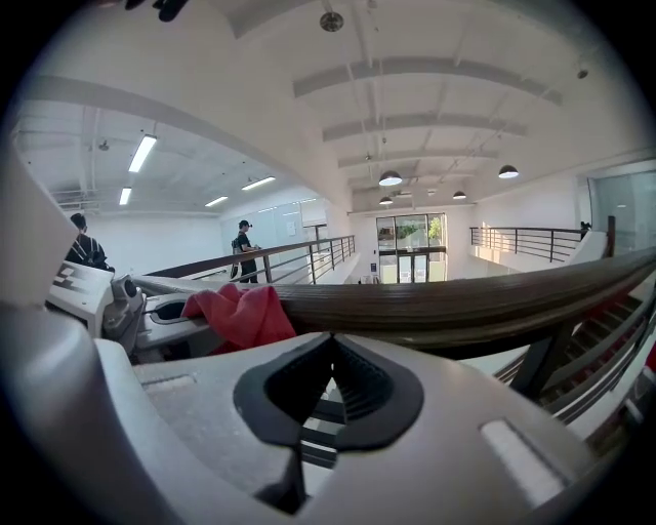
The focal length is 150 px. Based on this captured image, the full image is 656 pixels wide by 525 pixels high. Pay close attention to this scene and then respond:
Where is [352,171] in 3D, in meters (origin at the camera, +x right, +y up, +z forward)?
(0.705, 3.354, 5.446)

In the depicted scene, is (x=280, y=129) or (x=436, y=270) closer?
(x=280, y=129)

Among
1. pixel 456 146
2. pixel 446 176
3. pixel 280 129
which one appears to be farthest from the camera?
pixel 446 176

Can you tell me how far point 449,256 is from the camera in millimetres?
6679

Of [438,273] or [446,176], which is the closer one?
[446,176]

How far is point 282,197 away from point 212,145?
2.806 meters

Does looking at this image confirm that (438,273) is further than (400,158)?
Yes

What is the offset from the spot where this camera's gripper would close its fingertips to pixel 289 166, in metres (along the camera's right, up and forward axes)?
(-0.639, 1.415, 1.925)

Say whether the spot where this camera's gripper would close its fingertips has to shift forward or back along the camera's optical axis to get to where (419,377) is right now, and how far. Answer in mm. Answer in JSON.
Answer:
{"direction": "back", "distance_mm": 49}

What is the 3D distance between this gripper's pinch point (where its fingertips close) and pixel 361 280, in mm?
7990

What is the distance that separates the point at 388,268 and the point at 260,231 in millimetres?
6268

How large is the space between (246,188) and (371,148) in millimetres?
3900

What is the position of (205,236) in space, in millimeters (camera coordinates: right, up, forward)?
(-5536, 997, 5550)

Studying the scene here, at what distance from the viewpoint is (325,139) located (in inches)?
130.08

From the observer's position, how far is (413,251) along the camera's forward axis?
24.078 ft

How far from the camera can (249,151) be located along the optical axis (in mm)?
1404

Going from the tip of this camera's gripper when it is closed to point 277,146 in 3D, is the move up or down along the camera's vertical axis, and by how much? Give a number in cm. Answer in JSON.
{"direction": "up", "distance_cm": 155.7}

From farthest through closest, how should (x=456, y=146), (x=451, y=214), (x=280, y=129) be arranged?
(x=451, y=214), (x=456, y=146), (x=280, y=129)

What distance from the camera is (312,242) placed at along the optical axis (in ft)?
9.787

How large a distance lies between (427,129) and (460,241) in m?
5.730

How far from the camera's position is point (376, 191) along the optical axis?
6.963 m

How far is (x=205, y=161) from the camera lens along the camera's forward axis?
321.1 cm

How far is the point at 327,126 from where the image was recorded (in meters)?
3.058

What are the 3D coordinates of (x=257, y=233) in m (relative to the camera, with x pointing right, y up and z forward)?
(-2.918, 1.007, 5.574)

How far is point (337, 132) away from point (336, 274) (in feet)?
11.901

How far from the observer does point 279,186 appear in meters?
5.150

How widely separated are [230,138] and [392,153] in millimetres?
4702
